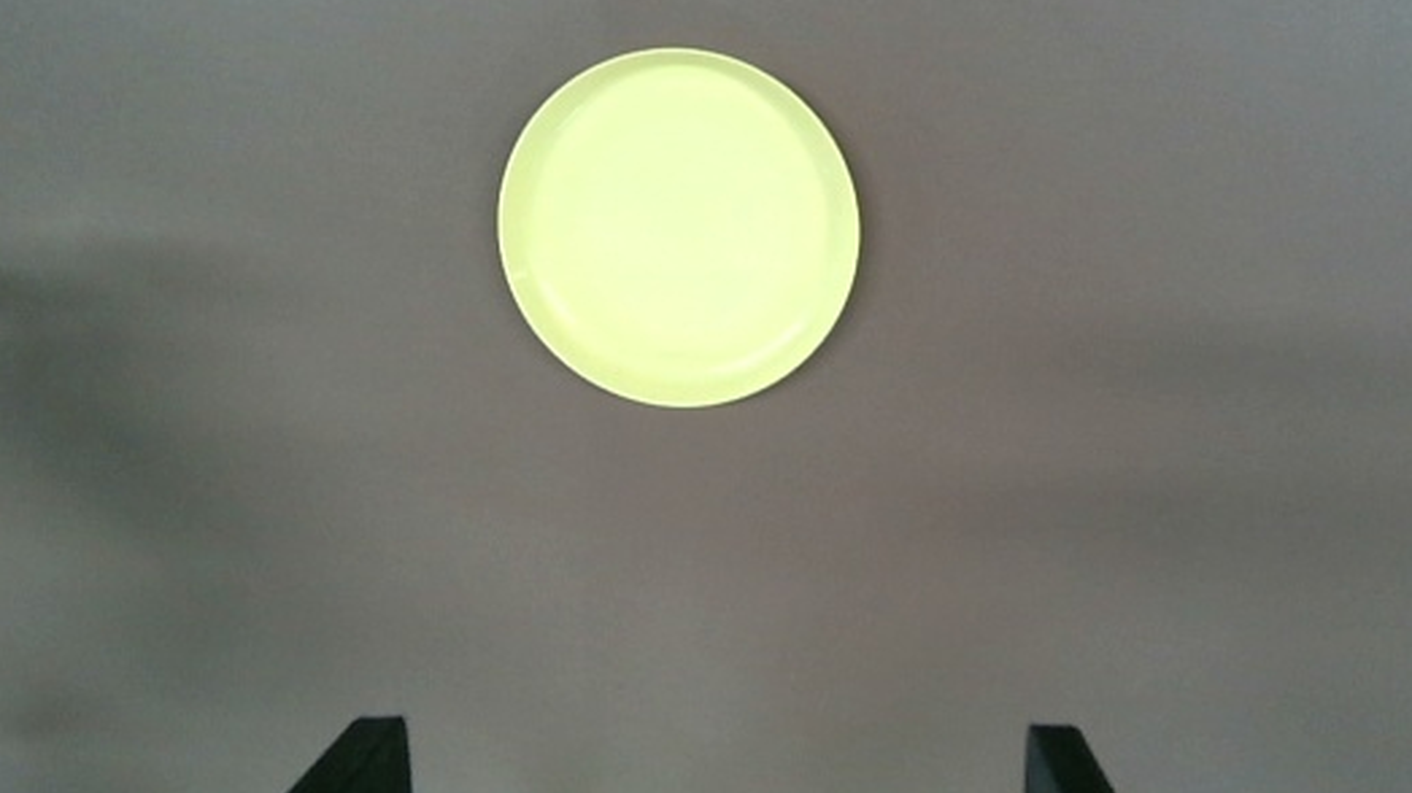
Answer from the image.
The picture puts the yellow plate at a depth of 21.6 inches.
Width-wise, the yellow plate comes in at 7.3 inches.
